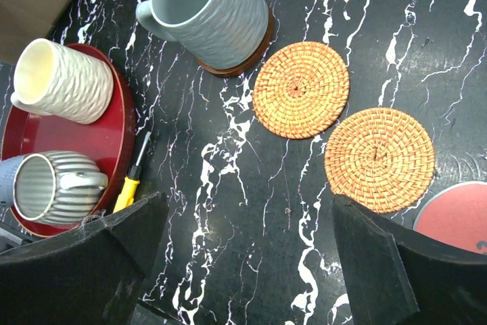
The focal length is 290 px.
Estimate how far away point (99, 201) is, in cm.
39.3
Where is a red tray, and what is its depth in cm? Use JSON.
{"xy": [37, 133], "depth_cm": 51.6}
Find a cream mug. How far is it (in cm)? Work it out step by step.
Pixel: (63, 84)
Opposite edges: (51, 114), (75, 50)
Size in the image = √((75 - 51)² + (114 - 50)²) = 68 px
Real size ≈ 9.1 cm
Depth = focal length × real size / size in the image = 290 × 9.1 / 68 = 38.8 cm
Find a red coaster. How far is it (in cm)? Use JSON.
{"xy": [477, 217], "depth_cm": 23.8}
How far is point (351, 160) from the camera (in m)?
0.282
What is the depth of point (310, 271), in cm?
29.1
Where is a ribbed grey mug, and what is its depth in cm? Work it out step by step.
Pixel: (61, 182)
Opposite edges: (13, 187), (105, 187)
Size in the image = 105 - 13 = 92 px
Real size ≈ 12.1 cm
Depth = focal length × real size / size in the image = 290 × 12.1 / 92 = 38.1 cm
